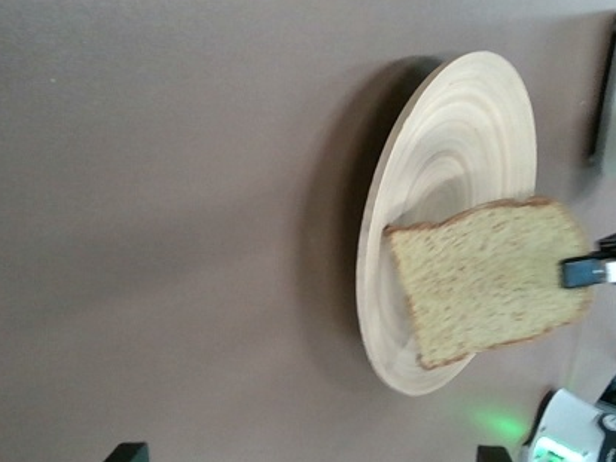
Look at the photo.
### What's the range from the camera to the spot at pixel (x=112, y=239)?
Roughly 29.9 centimeters.

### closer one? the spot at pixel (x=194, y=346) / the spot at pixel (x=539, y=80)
The spot at pixel (x=194, y=346).

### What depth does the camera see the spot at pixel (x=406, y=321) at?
Roughly 50.1 centimeters.

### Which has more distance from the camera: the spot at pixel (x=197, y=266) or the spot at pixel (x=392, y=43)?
The spot at pixel (x=392, y=43).

